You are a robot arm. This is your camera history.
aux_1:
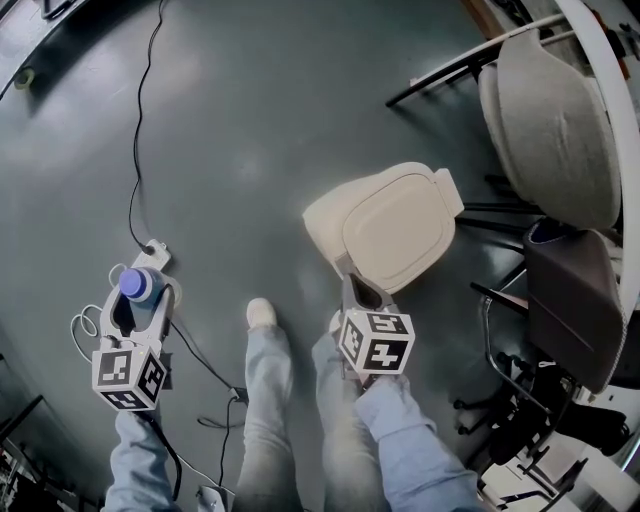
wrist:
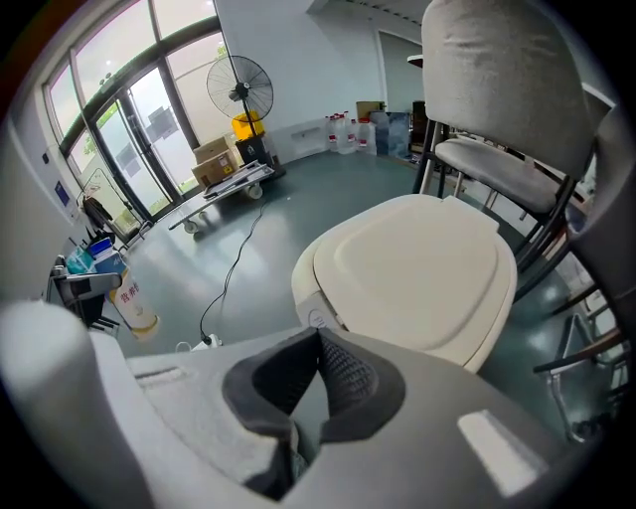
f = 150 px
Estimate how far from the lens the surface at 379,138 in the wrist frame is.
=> 2.15m
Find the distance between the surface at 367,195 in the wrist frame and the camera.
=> 1.03m
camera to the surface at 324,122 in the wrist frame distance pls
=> 1.82m
